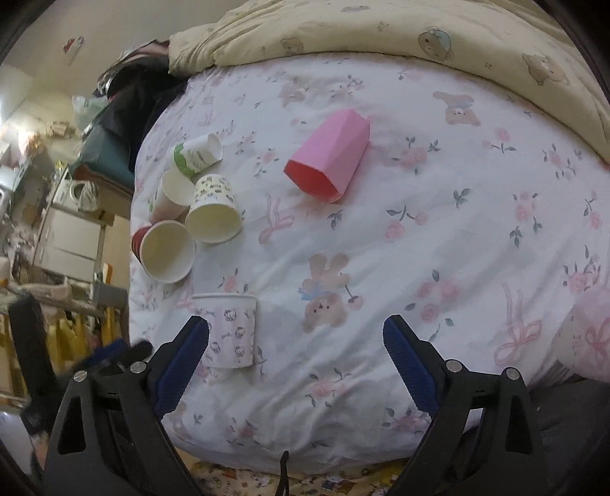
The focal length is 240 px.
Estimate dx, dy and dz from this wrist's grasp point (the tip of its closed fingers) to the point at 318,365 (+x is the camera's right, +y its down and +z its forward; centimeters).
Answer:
(1.9, 6.3, 6.4)

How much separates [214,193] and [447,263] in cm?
25.6

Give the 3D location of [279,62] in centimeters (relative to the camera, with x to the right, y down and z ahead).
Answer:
(-3.6, -41.5, 38.4)

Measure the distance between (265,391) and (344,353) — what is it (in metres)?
0.09

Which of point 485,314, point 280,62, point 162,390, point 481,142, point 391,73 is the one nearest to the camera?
point 162,390

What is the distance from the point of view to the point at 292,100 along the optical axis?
12.90 inches

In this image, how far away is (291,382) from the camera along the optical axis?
19.8 cm

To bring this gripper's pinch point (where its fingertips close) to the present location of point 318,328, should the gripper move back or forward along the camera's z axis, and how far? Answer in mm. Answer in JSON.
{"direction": "forward", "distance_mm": 78}

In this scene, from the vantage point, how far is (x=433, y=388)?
60mm

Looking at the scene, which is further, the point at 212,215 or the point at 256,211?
the point at 256,211

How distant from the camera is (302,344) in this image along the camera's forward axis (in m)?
0.21

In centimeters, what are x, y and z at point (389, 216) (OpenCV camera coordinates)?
(8.8, -3.5, 20.9)

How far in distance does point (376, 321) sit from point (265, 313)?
11.7 cm

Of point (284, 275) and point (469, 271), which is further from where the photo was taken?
point (284, 275)

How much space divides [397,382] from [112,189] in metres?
0.77

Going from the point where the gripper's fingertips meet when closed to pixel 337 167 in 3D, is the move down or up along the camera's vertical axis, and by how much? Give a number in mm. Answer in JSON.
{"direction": "up", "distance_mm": 116}

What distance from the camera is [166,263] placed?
0.30 m

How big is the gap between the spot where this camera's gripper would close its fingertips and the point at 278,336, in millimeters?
108

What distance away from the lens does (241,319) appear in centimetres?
21.1

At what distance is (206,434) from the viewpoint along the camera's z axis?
209 mm

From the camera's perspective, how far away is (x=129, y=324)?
0.35 metres

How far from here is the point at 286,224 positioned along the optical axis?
0.863 feet

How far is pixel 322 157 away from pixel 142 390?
0.21 meters

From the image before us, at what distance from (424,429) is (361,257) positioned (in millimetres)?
166

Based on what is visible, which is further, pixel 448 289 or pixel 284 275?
pixel 284 275

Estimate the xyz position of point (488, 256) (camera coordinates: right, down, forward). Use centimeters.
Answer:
(16.1, 0.3, 14.7)

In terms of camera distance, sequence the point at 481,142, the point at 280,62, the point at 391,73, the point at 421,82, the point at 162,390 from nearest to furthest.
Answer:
the point at 162,390
the point at 481,142
the point at 421,82
the point at 391,73
the point at 280,62
